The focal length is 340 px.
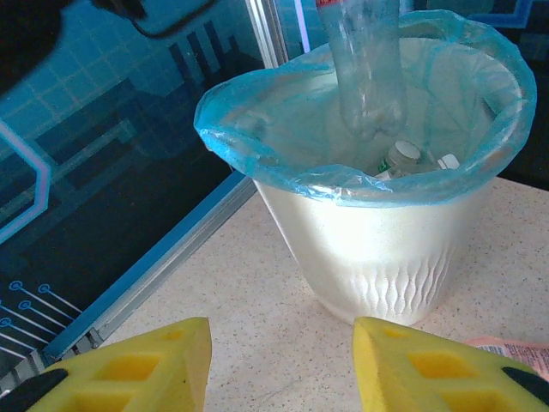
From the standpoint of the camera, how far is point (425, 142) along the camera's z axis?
1.423ft

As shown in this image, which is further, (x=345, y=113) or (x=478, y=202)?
(x=345, y=113)

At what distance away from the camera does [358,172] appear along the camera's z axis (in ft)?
0.779

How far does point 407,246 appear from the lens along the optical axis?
29.1 centimetres

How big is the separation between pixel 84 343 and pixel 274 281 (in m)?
0.371

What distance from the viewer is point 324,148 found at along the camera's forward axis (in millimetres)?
461

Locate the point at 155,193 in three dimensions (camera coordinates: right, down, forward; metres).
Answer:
(-0.240, -0.032, 0.671)

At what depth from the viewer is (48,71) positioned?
467 mm

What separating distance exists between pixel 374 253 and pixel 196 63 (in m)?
0.514

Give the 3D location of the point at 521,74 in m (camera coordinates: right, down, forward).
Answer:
(0.206, -0.114, 0.280)

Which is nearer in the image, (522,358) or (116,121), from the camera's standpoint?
(522,358)

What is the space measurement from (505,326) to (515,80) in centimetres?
31.7

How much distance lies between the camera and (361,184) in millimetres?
234

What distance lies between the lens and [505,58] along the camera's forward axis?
29.9cm

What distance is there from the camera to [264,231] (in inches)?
25.44

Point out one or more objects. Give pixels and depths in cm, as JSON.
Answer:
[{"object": "pink-labelled bottle", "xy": [515, 348], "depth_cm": 36.7}, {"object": "white ribbed bucket", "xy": [386, 249], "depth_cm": 29.4}]

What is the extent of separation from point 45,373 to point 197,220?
69.9cm

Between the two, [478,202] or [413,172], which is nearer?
[478,202]
